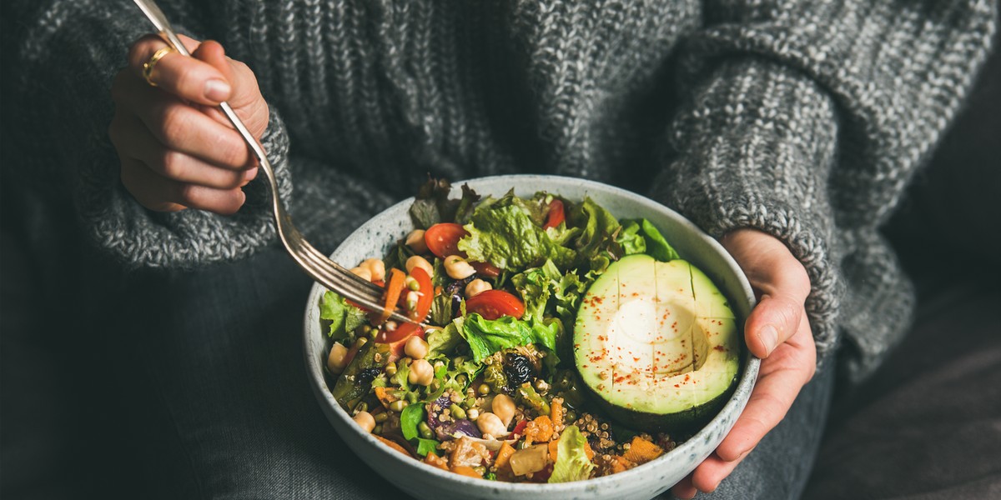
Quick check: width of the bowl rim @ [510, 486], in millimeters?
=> Just about 180 mm.
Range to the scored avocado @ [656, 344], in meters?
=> The depth is 0.514 m.
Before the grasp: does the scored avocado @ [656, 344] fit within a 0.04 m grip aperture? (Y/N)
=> N.
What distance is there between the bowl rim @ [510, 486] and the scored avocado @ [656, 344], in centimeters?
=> Around 10.9 cm.
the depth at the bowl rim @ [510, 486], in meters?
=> Close to 0.442 m.
